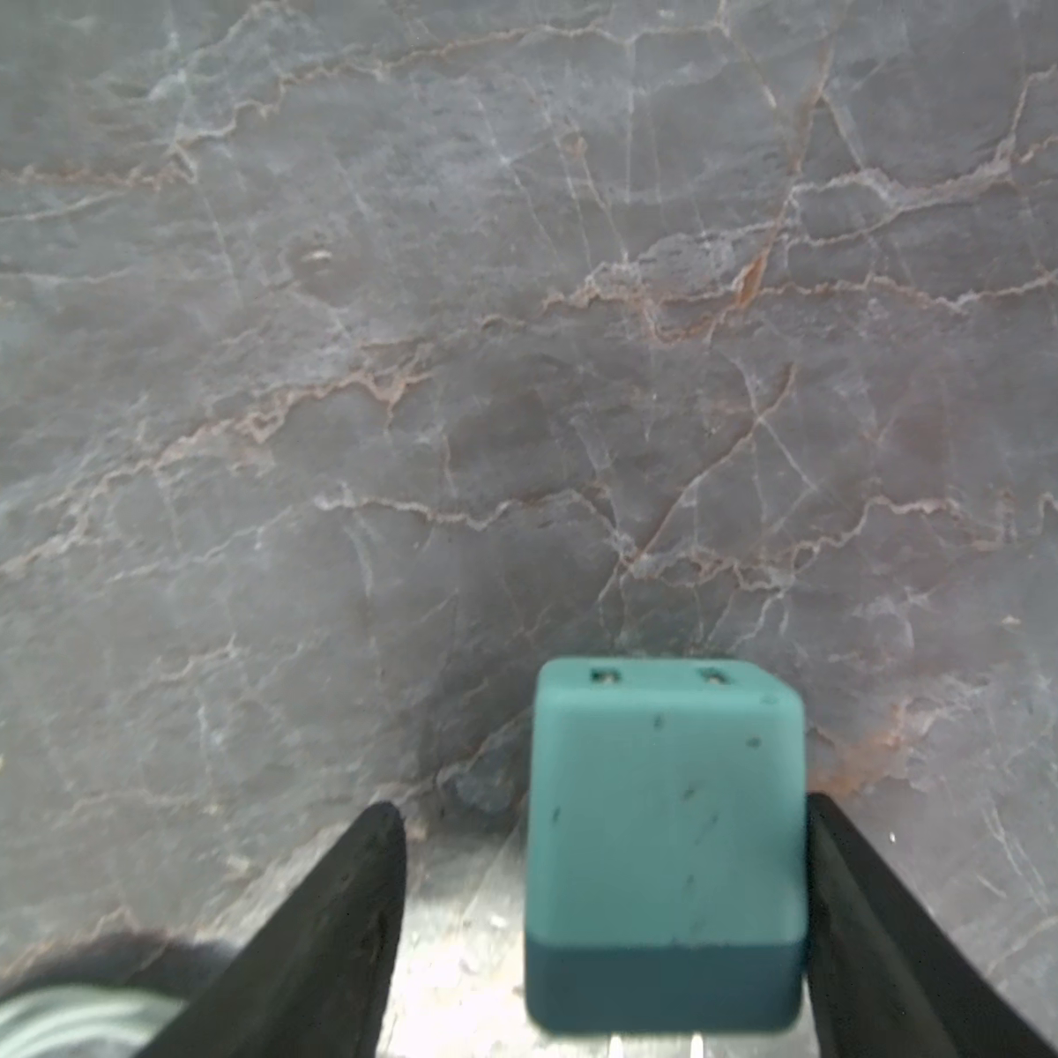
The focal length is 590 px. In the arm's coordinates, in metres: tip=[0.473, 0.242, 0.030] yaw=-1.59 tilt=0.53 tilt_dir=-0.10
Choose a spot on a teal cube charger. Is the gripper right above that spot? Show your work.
Teal cube charger: pixel (664, 825)
Going straight down, the gripper lands at: (594, 850)
Offset right in the image ≈ 0.009 m
Offset up in the image ≈ 0.010 m
Image right, in the arm's axes = (cos(yaw), sin(yaw)) = (cos(-1.59), sin(-1.59)) = (-0.019, -1.000)
Image up, in the arm's axes = (-sin(yaw), cos(yaw)) = (1.000, -0.019)
Move = offset right × image right + offset up × image up = 0.009 × (-0.019, -1.000) + 0.010 × (1.000, -0.019) = (0.010, -0.009) m
Goal = tip + move = (0.473, 0.242) + (0.010, -0.009) = (0.483, 0.233) m
Length of the move = √(0.010² + (-0.009)²) = 0.013 m
Lined up (within 0.02 m)? 0.013 < 0.02, so yes
